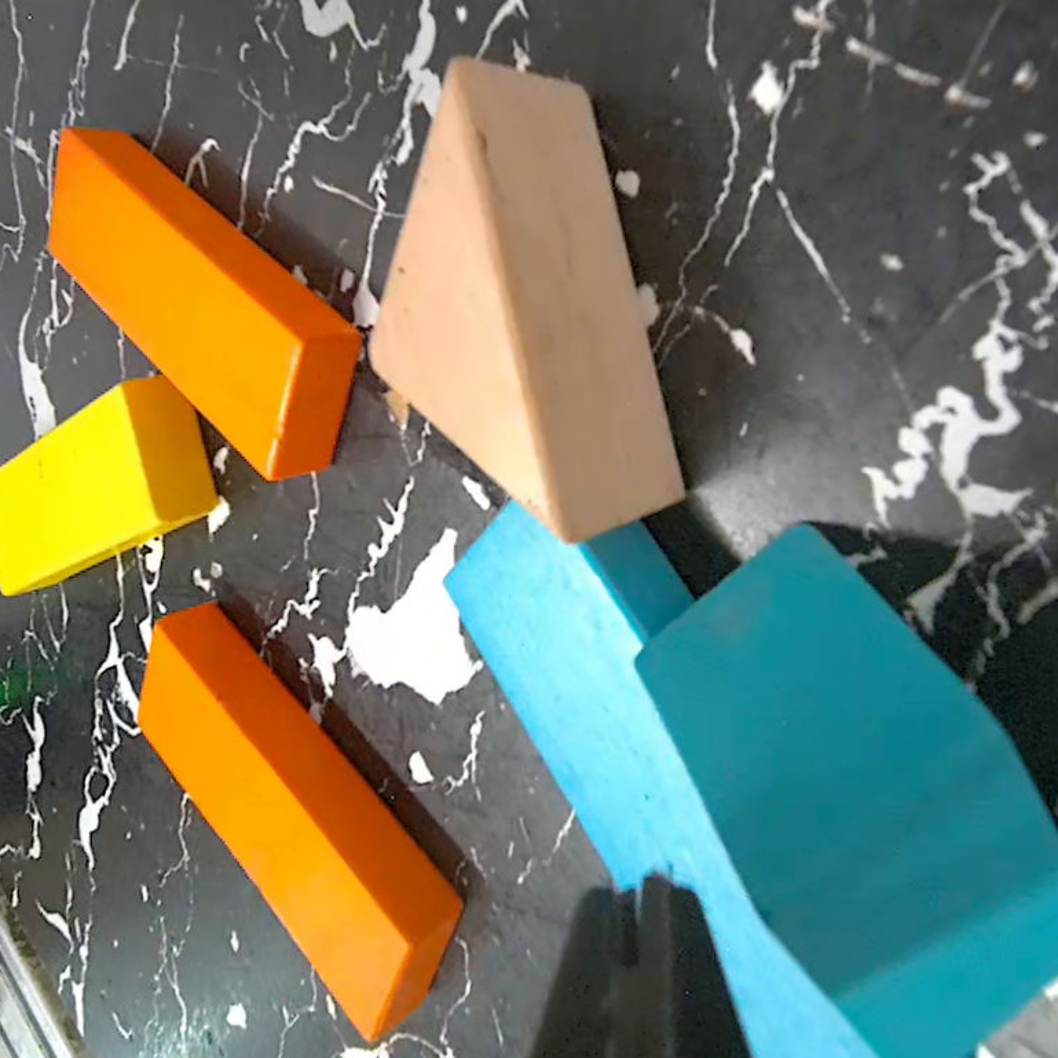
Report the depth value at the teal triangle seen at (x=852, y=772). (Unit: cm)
~9.3 centimeters
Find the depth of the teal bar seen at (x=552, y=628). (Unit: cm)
~13.2 centimeters
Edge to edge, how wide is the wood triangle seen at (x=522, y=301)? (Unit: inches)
~1.4 inches
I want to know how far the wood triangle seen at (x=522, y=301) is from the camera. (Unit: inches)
~4.5 inches
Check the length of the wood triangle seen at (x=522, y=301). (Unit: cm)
~5.3 centimeters
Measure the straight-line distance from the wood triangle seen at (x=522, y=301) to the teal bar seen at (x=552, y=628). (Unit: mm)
~46 millimeters
